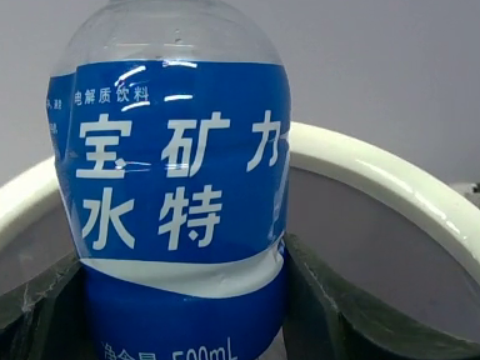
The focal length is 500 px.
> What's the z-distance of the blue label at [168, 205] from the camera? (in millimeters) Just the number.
91
